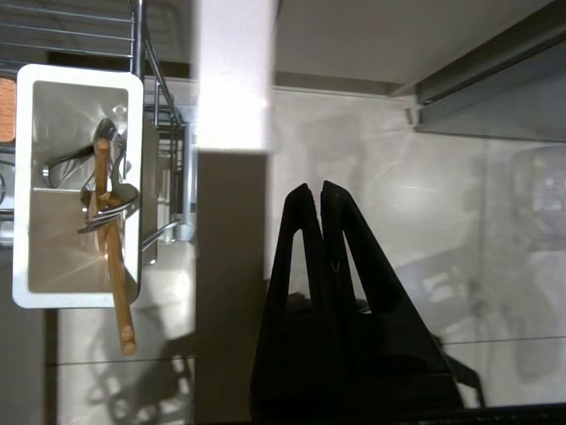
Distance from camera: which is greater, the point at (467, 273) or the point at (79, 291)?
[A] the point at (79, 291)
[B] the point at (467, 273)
B

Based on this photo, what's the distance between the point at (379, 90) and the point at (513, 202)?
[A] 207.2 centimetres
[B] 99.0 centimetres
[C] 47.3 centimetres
C

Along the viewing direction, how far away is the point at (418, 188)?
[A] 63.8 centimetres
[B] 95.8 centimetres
B

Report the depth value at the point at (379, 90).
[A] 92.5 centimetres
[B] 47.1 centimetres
A

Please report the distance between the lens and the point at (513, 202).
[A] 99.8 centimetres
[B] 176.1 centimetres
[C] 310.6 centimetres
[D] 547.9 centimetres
A

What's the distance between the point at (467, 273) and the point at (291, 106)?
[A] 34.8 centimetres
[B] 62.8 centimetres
B

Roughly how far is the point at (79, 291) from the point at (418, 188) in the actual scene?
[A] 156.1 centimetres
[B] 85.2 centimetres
B

